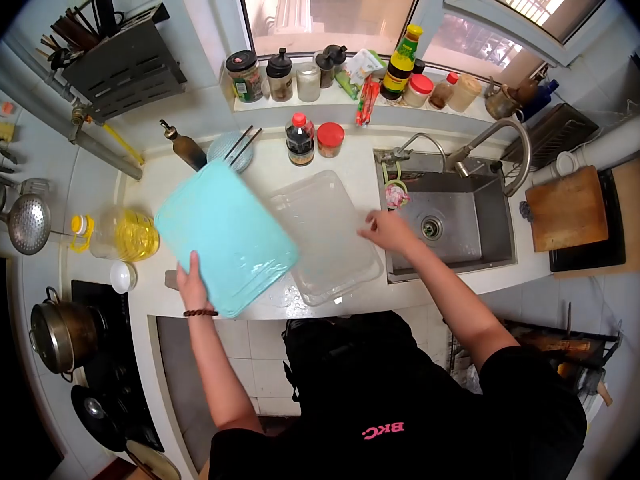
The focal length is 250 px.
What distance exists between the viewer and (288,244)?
1.566 feet

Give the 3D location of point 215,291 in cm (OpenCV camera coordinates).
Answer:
(-21.1, 10.5, 45.7)

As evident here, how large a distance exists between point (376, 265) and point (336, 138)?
37.6 cm

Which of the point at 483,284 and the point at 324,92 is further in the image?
the point at 483,284

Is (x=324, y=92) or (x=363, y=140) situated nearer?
(x=324, y=92)

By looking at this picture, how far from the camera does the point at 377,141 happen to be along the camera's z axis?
2.537 feet

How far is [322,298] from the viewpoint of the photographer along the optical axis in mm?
598

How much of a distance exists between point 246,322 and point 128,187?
1011 mm

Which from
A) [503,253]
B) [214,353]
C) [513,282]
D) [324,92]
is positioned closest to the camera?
[214,353]

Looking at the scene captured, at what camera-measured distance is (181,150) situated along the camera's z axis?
0.579 metres

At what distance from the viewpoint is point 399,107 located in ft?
2.100

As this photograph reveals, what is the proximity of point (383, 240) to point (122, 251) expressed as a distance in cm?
80.2

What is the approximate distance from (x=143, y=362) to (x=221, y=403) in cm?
60.4

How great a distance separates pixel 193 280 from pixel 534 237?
1.223 metres

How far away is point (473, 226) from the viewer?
98.0cm

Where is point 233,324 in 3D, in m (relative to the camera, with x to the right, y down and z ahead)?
(-0.548, 0.538, 1.423)

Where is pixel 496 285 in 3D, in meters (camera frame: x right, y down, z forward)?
(0.679, 0.179, 0.762)

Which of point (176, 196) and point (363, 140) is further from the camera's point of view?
point (363, 140)

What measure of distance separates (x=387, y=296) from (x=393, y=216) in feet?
1.031

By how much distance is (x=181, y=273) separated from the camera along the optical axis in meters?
0.441

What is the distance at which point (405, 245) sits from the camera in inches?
18.60

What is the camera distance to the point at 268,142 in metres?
0.777

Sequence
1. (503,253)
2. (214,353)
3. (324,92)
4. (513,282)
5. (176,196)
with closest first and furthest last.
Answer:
(214,353) → (176,196) → (324,92) → (513,282) → (503,253)
